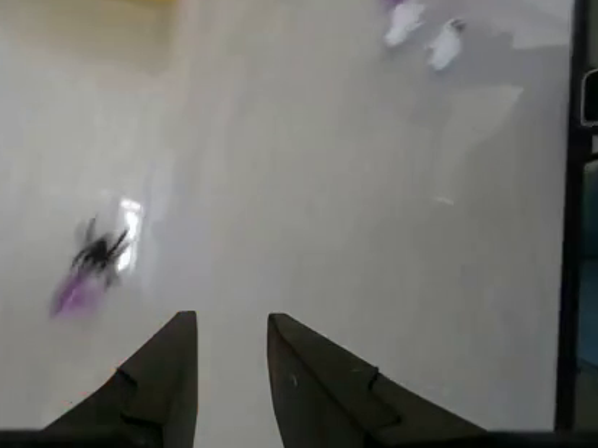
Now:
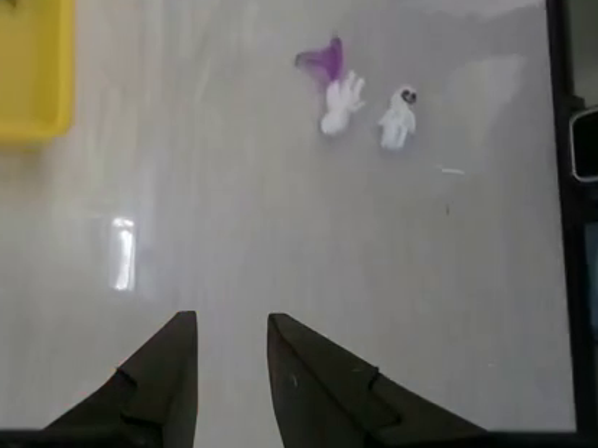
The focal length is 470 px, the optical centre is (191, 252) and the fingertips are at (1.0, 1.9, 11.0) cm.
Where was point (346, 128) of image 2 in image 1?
[404, 42]
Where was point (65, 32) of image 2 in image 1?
out of view
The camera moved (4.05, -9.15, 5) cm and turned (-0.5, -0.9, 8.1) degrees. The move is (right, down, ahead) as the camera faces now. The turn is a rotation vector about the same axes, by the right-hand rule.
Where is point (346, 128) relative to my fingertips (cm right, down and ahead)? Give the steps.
Match in image 1: (404, 42)
Lens distortion: small
Without the rotation = (404, 42) rotated by (0.5, 0.9, -8.1) degrees = (381, 7)
Shift in y = 7 - 128 = -121 px
Pixels from centre = 7 - 252 = -245 px
Depth = (focal length * move down - pixels from centre * move ahead) / shift = (470 * (-9.15) - (-245) * 5) / (-121) = (-4300.5 - (-1225)) / (-121) = -3075.5 / (-121) = 25.4 cm
Right of the camera = (x - centre x) * depth / focal length = (346 - 191) * 25.4 / 470 = 8.4 cm
Down from the camera = (y - centre y) * depth / focal length = (128 - 252) * 25.4 / 470 = -6.7 cm
Offset = (right, down, depth) - fingertips = (8.4, -6.7, 25.4) - (1.0, 1.9, 11.0) = (7.4, -8.6, 14.4) cm
Would the fingertips close on that exact spot? no
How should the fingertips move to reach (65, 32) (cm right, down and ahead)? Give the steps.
Match in image 1: out of view, so can't triangulate
Depth by eye ~ 15.5 cm
Right of the camera = (x - centre x) * depth / focal length = (65 - 191) * 15.5 / 470 = -4.2 cm
Down from the camera = (y - centre y) * depth / focal length = (32 - 252) * 15.5 / 470 = -7.3 cm
Offset = (right, down, depth) - fingertips = (-4.2, -7.3, 15.5) - (1.0, 1.9, 11.0) = (-5.2, -9.2, 4.5) cm
Would the fingertips close on that exact spot? no
